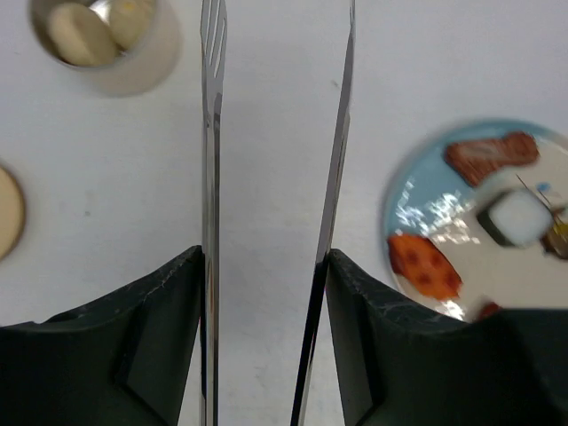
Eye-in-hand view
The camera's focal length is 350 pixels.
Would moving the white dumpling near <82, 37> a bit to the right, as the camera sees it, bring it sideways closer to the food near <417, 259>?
Yes
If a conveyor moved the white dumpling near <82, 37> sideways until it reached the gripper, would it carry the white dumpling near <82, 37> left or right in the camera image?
Right
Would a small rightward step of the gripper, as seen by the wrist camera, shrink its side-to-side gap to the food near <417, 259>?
Yes
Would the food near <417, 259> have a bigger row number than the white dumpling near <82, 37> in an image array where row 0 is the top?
Yes
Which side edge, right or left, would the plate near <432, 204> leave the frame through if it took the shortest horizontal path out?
Right
